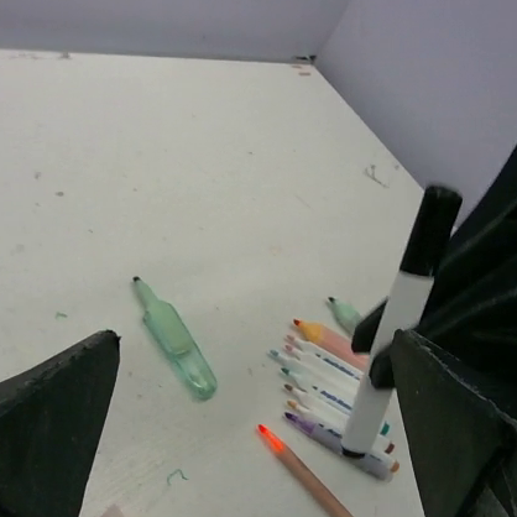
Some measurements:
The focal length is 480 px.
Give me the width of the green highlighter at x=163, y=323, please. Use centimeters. around 2.4cm
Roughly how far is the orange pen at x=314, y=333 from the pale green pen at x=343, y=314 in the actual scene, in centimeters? around 4.9cm
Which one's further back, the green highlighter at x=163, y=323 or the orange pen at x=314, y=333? the orange pen
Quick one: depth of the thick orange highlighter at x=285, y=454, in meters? around 0.374m
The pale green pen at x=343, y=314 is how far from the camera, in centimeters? around 49.4cm
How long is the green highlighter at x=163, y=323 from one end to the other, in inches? around 4.6in
